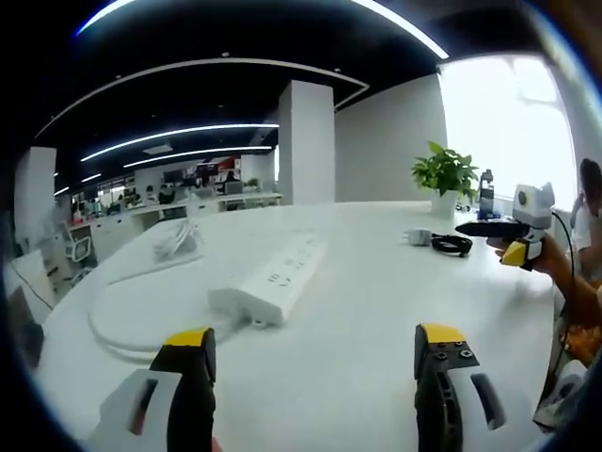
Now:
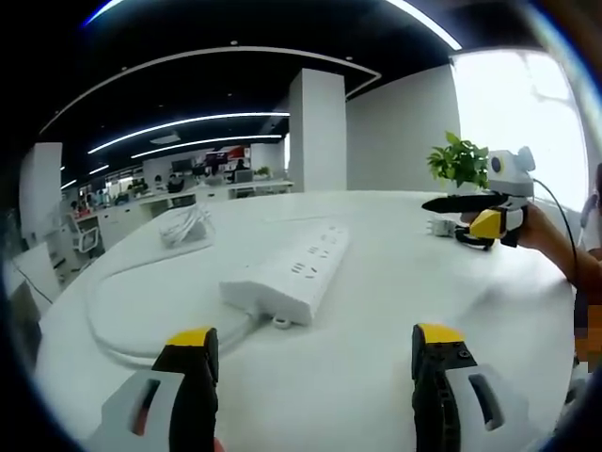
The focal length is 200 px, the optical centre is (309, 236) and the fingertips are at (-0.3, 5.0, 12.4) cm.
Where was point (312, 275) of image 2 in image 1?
[286, 284]
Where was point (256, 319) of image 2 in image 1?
[238, 321]
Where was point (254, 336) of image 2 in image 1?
[237, 335]
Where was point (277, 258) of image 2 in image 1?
[257, 269]
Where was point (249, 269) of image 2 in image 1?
[234, 279]
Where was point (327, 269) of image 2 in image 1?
[301, 279]
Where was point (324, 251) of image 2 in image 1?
[299, 263]
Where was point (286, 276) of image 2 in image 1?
[264, 285]
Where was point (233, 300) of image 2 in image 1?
[220, 306]
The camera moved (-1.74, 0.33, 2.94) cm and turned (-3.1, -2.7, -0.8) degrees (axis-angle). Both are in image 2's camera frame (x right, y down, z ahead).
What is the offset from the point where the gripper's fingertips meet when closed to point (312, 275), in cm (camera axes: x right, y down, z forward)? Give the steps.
In image 1: (286, 284)
Lens distortion: small
Corrected for the turn = (286, 284) rotated by (3.1, 2.7, 0.8) degrees = (295, 272)
Disparity in x = 295 - 312 = -17 px
Pixels from centre = 295 - 309 = -14 px
Depth = (focal length × move right - pixels from centre × move ahead) / disparity = (200 × (-1.74) - (-14) × 2.94) / (-17) = (-348 - (-41.16)) / (-17) = -306.84 / (-17) = 18.0 cm
Right of the camera = (x - centre x) × depth / focal length = (312 - 309) × 18.0 / 200 = 0.3 cm
Down from the camera = (y - centre y) × depth / focal length = (275 - 236) × 18.0 / 200 = 3.5 cm
From the fingertips = (right, down, depth) - fingertips = (0.3, 3.5, 18.0) - (-0.3, 5.0, 12.4) = (0.6, -1.5, 5.6) cm
Would the fingertips close on that exact spot? no
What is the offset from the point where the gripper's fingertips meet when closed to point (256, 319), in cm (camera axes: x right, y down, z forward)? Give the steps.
In image 1: (238, 321)
Lens distortion: too large to triangulate
Depth by eye ≈ 15.5 cm
Right of the camera ≈ -4.6 cm
Down from the camera ≈ 7.1 cm
From the fingertips = (right, down, depth) - fingertips = (-4.6, 7.1, 15.5) - (-0.3, 5.0, 12.4) = (-4.3, 2.1, 3.1) cm
Would the fingertips close on that exact spot? no
